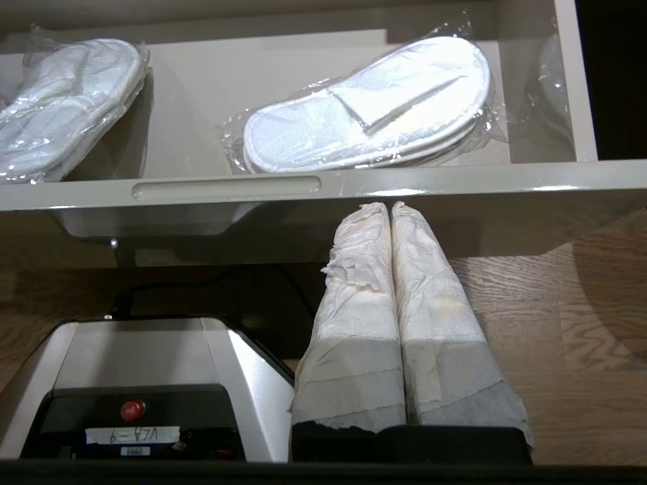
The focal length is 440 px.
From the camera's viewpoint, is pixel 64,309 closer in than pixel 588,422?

No

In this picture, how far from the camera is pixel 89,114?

41.6cm

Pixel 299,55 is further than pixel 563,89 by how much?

21.1cm

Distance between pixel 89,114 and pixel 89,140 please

3.2cm

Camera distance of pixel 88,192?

28.5cm

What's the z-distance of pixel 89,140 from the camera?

40.2cm

